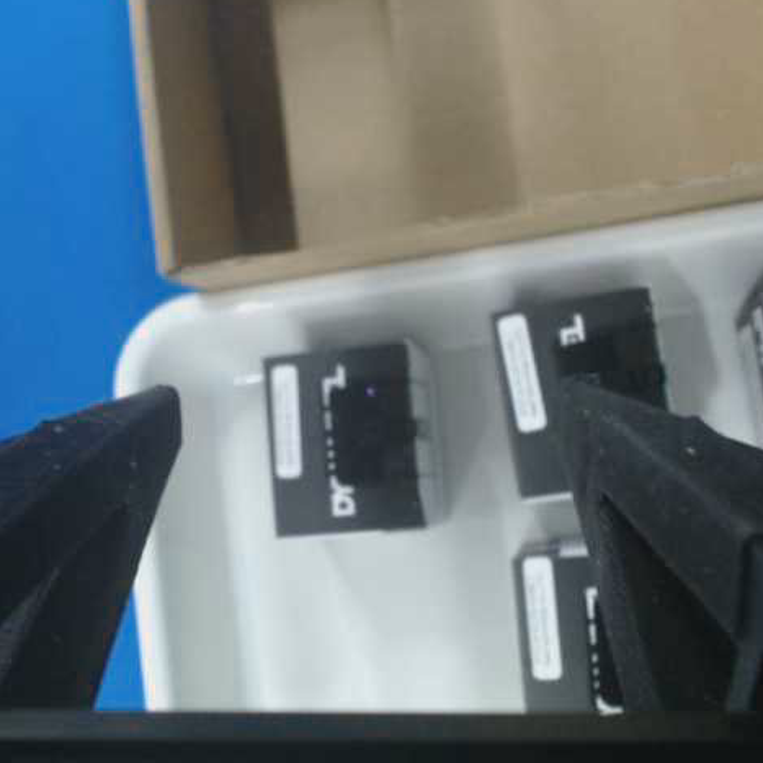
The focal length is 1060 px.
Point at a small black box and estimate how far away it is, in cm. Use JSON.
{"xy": [350, 410], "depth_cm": 31.7}
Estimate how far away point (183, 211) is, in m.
0.340
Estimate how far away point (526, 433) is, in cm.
31.2
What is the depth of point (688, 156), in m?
0.360
